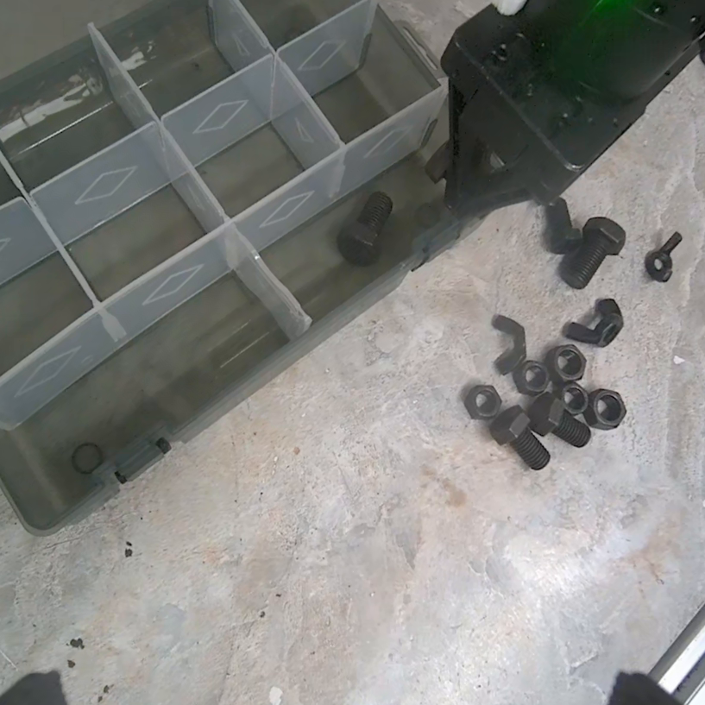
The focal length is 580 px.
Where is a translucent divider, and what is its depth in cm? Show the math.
Location: (326, 53)
Edges: (293, 74), (371, 26)
Apparent size = sqrt((371 - 293)**2 + (74 - 26)**2) = 92 px
Real size ~ 5.5 cm
Depth = focal length * real size / apparent size = 580 * 5.5 / 92 = 34.7 cm
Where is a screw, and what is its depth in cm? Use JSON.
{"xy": [602, 234], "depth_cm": 35.6}
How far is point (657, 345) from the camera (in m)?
0.37
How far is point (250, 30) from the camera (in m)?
0.32
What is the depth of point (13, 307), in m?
0.32
